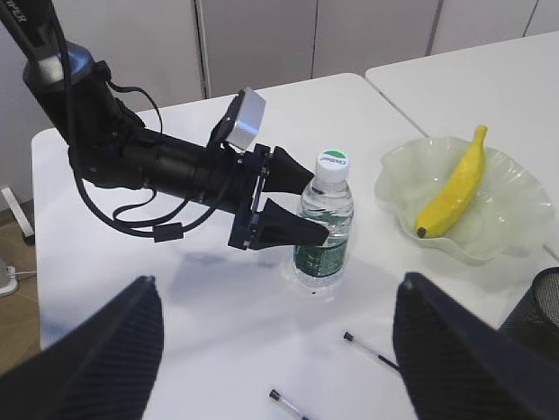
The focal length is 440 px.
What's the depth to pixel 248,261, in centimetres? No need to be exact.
56 cm
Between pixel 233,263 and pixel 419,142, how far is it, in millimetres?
321 mm
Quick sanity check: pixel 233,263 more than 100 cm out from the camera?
nope
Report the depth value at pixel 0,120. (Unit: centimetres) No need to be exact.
135 cm
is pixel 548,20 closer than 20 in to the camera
nope
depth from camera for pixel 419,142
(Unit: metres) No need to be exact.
0.64 m
